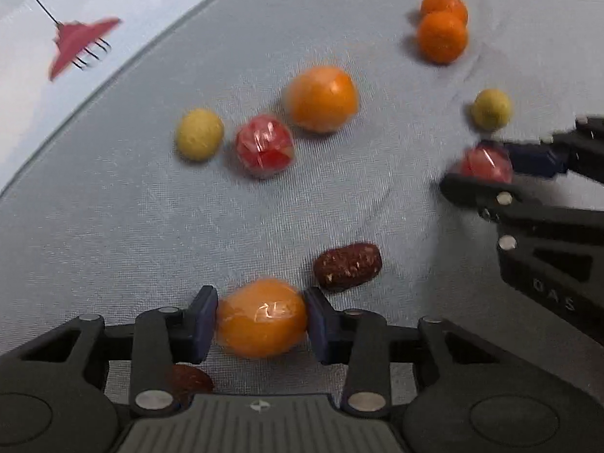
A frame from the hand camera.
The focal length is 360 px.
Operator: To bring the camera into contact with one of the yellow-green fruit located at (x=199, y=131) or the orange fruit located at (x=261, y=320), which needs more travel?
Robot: the yellow-green fruit
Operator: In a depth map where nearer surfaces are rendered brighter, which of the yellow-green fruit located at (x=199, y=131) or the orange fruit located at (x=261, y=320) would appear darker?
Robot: the yellow-green fruit
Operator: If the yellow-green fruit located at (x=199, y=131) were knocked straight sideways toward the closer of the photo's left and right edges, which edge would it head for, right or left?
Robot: left
